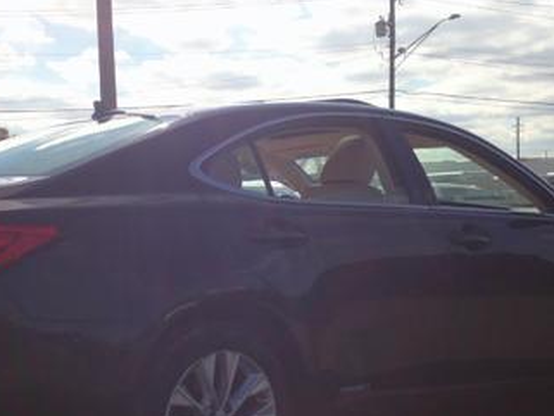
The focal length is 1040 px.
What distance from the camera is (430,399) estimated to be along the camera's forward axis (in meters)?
4.65

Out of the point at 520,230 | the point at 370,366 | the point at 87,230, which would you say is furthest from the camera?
the point at 520,230

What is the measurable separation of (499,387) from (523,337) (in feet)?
0.95

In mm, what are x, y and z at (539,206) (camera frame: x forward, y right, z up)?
(5494, 1366, 7)

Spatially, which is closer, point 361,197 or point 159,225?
point 159,225

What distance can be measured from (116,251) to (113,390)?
0.49 metres

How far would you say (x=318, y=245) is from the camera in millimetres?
4248

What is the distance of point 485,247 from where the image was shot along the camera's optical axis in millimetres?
4957

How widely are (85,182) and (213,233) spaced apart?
20.8 inches

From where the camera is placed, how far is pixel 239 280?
12.9 ft

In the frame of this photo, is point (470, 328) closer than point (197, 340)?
No

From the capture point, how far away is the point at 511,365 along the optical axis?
5041mm

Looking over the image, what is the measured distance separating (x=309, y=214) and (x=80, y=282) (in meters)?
1.15

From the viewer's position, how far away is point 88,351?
11.4 ft

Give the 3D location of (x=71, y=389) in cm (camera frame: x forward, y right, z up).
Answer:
(344, -69, -61)

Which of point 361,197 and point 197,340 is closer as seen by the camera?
point 197,340

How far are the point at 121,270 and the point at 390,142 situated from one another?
5.73ft

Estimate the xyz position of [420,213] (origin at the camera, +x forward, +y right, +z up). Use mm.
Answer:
(4744, 647, -25)

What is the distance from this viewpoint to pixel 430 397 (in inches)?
183

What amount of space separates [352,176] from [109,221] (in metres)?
1.46

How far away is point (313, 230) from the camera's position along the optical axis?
4.26m

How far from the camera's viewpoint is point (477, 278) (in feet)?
16.0

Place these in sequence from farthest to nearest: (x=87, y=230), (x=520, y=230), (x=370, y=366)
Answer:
(x=520, y=230) → (x=370, y=366) → (x=87, y=230)
